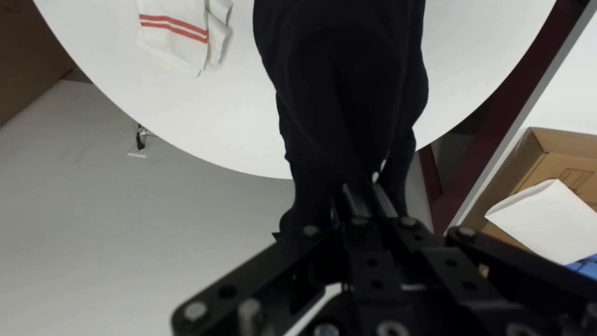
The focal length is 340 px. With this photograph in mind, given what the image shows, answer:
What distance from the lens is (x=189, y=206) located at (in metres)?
1.107

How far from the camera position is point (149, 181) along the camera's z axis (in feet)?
3.838

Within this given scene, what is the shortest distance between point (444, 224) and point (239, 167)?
667 mm

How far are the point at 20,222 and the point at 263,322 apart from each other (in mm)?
1239

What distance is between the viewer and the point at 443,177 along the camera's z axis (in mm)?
1228

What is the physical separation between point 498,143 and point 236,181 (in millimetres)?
798

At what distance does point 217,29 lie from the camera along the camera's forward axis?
2.010 feet

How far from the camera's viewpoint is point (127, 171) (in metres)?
1.193

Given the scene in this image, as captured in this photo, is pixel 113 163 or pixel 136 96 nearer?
pixel 136 96

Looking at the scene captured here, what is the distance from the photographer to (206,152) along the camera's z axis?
34.67 inches

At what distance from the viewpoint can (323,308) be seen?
93 millimetres

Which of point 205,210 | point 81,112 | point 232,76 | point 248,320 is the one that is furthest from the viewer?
point 81,112

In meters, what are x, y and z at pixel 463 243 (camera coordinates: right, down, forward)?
(0.056, 0.025, 0.117)

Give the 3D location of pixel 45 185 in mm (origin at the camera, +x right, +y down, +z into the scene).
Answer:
(-830, 51, 1119)

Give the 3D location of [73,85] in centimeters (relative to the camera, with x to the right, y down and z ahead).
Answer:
(-99.5, -37.0, 151.1)

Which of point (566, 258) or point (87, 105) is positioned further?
point (87, 105)

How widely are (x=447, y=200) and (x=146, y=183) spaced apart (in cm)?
100.1

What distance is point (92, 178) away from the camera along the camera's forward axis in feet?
3.800

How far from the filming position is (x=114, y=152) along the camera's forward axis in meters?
1.251

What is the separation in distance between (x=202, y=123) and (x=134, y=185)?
1.641 ft

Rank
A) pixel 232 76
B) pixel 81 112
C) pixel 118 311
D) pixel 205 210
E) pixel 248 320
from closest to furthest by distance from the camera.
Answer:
pixel 248 320 → pixel 232 76 → pixel 118 311 → pixel 205 210 → pixel 81 112

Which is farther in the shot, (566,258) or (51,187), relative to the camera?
(51,187)

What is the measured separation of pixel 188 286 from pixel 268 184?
1.387ft
